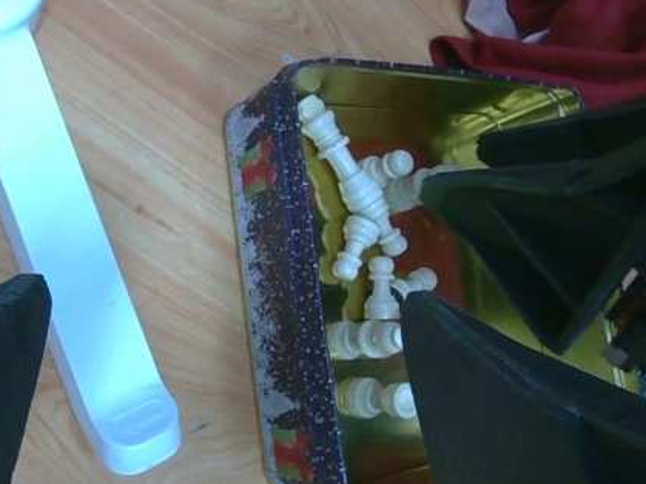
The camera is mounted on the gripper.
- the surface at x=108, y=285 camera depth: 23 centimetres
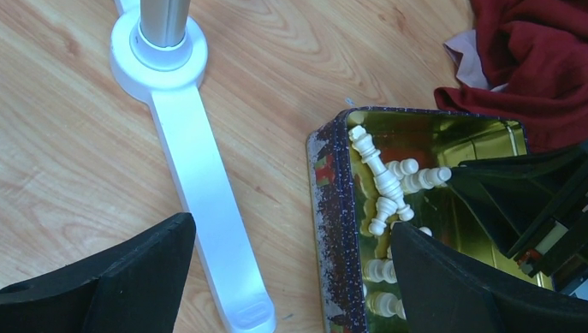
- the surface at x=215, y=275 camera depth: 22 centimetres
